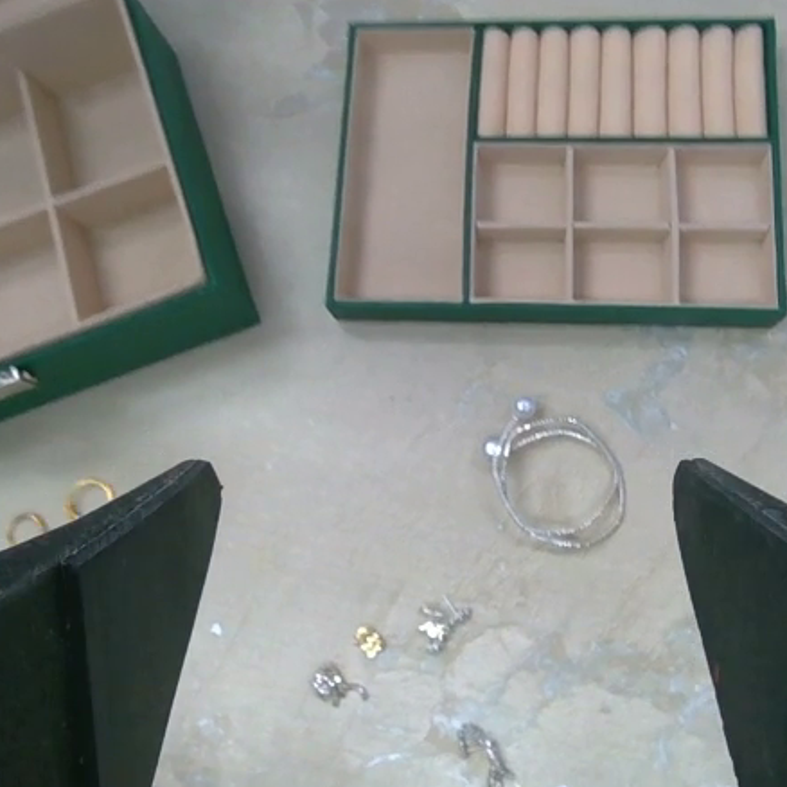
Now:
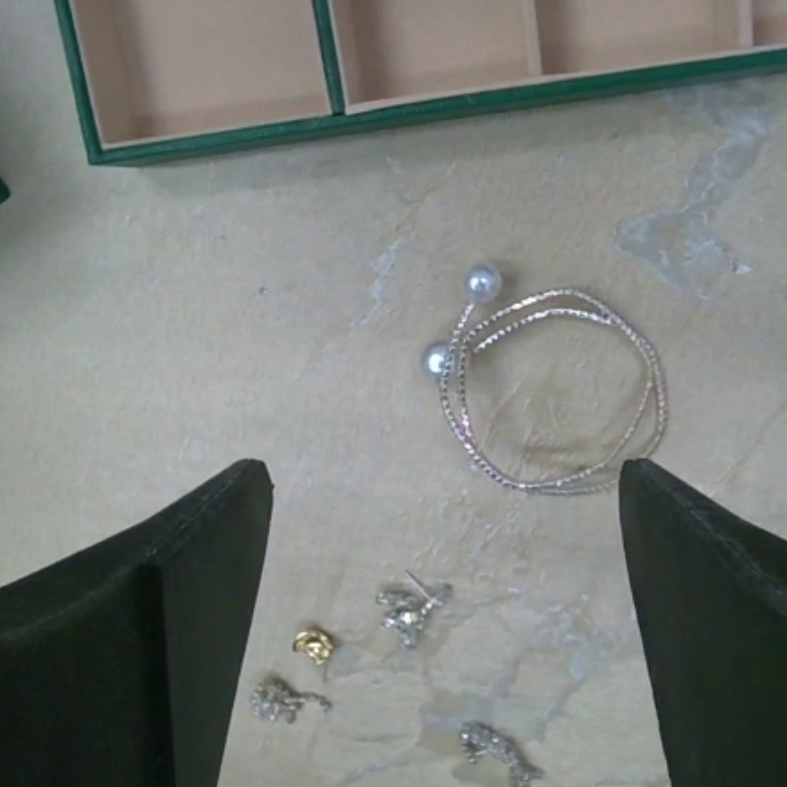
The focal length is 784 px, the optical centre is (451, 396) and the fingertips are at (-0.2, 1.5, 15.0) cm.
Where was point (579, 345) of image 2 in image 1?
[575, 458]
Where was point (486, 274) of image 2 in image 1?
[527, 401]
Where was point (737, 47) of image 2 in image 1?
[671, 303]
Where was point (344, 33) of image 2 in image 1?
[474, 264]
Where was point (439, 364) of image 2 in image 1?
[492, 449]
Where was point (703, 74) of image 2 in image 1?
[655, 317]
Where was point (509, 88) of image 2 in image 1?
[554, 304]
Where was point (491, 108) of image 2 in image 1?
[543, 318]
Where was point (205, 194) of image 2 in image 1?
[373, 341]
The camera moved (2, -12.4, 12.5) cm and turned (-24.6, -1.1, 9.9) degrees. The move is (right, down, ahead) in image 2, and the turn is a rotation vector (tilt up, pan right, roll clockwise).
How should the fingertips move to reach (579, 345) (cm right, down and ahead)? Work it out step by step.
In image 1: (575, 458)
Lens distortion: small
Without the rotation = (575, 458) rotated by (24.6, 1.1, -9.9) degrees = (578, 85)
Parallax in y = 85 - 345 = -260 px
Pixels from centre = 85 - 396 = -311 px
Depth = (focal length * move down - pixels from centre * move ahead) / parallax = (784 * (-12.4) - (-311) * 12.5) / (-260) = (-9721.6 - (-3887.5)) / (-260) = -5834.1 / (-260) = 22.4 cm
Right of the camera = (x - centre x) * depth / focal length = (579 - 451) * 22.4 / 784 = 3.7 cm
Down from the camera = (y - centre y) * depth / focal length = (345 - 396) * 22.4 / 784 = -1.5 cm
From the fingertips = (right, down, depth) - fingertips = (3.7, -1.5, 22.4) - (-0.2, 1.5, 15.0) = (3.9, -3.0, 7.4) cm
Between the fingers? no
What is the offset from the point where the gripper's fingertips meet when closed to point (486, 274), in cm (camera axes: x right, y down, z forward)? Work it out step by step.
In image 1: (527, 401)
Lens distortion: small
Without the rotation = (527, 401) rotated by (24.6, 1.1, -9.9) degrees = (519, 28)
Parallax in y = 28 - 274 = -246 px
Pixels from centre = 28 - 396 = -368 px
Depth = (focal length * move down - pixels from centre * move ahead) / parallax = (784 * (-12.4) - (-368) * 12.5) / (-246) = (-9721.6 - (-4600)) / (-246) = -5121.6 / (-246) = 20.8 cm
Right of the camera = (x - centre x) * depth / focal length = (486 - 451) * 20.8 / 784 = 0.9 cm
Down from the camera = (y - centre y) * depth / focal length = (274 - 396) * 20.8 / 784 = -3.2 cm
From the fingertips = (right, down, depth) - fingertips = (0.9, -3.2, 20.8) - (-0.2, 1.5, 15.0) = (1.1, -4.7, 5.8) cm
Between the fingers? no
